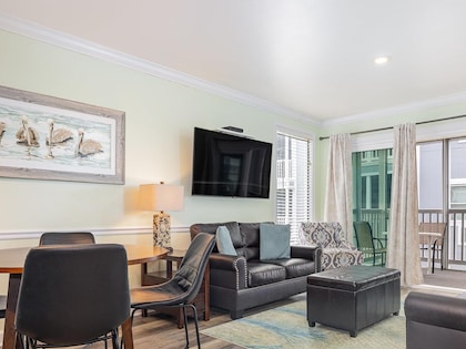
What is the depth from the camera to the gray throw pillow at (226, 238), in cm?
393.2
